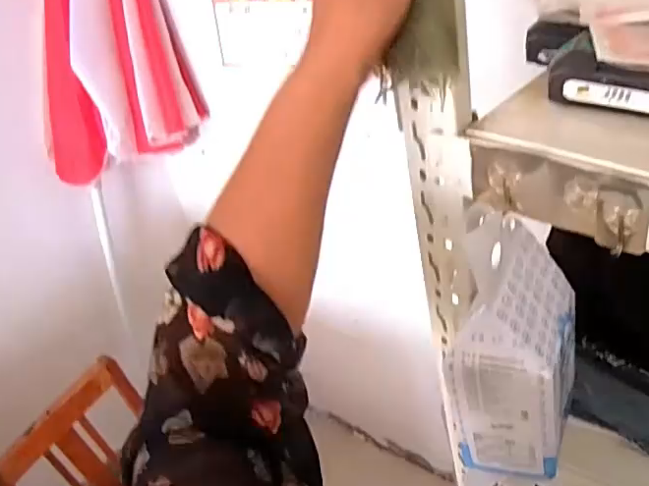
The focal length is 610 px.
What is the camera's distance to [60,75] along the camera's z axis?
1.209 metres

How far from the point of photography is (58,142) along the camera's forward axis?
4.390 ft

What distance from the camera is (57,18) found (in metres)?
1.155

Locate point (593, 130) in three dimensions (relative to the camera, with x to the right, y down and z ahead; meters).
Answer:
(0.201, -0.088, 0.423)

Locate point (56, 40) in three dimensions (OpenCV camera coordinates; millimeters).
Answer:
(-605, -427, 1174)

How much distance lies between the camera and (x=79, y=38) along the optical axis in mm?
1162

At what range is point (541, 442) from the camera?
458mm

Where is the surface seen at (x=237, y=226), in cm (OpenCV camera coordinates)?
(-4.9, -0.9, 34.2)

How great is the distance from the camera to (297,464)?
14.63 inches

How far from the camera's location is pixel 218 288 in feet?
1.091

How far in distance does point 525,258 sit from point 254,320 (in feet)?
0.773

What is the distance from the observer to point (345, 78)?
1.086ft

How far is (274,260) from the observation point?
34.7 cm

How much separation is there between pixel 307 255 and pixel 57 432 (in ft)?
3.033
